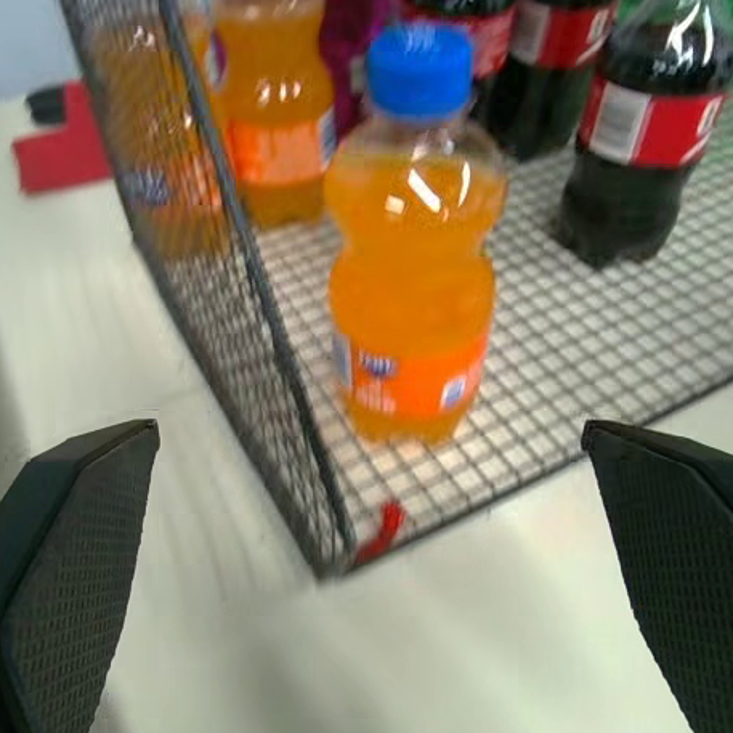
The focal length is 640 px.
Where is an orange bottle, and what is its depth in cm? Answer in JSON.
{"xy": [414, 185], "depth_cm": 19.1}
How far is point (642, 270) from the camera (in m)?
0.35
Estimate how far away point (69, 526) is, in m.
0.07
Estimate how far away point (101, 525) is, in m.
0.08
